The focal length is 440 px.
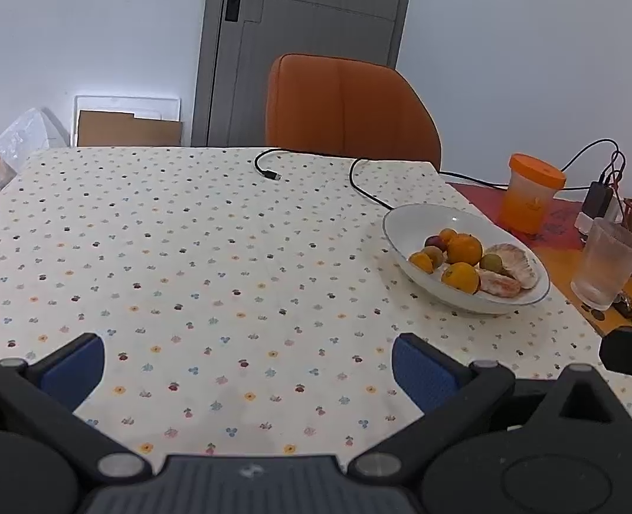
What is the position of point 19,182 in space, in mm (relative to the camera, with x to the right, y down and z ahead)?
(-379, -93, 468)

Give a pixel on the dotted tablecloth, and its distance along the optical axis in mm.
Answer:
(196, 251), 432 mm

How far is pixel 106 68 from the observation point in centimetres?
155.3

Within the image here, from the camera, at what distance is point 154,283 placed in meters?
0.37

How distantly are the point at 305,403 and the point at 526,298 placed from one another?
11.25 inches

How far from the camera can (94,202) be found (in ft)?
1.55

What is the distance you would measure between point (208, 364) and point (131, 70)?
168.4 centimetres

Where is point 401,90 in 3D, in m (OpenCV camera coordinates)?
(0.207, -0.380, 0.960)

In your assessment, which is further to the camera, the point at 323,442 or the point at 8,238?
the point at 8,238

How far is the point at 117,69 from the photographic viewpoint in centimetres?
157.1

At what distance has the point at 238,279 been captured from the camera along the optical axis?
0.41 meters

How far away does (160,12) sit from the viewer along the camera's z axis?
4.934 feet

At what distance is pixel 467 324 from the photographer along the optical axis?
419mm

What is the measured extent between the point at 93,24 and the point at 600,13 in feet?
5.86

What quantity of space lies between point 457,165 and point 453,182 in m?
0.75

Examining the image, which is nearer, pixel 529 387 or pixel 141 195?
pixel 529 387

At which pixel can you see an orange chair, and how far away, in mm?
[350,104], 922 mm

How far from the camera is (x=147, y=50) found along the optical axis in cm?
157.2

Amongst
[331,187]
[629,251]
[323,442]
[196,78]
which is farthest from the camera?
[196,78]

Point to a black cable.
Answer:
(350, 177)
